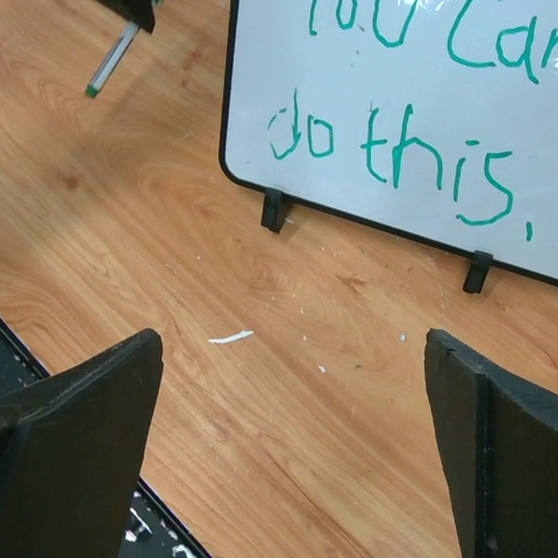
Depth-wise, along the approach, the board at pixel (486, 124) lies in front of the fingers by 8in.
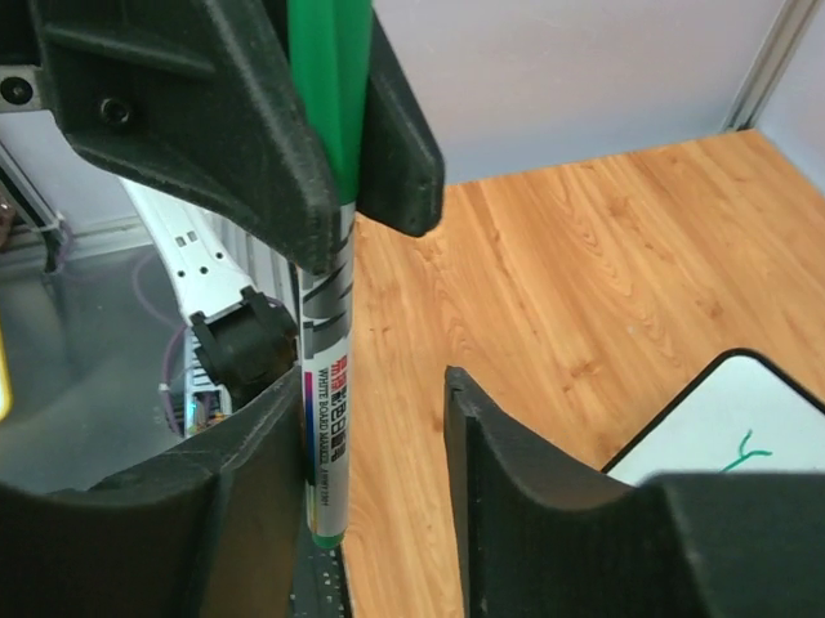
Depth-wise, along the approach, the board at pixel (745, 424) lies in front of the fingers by 4in.
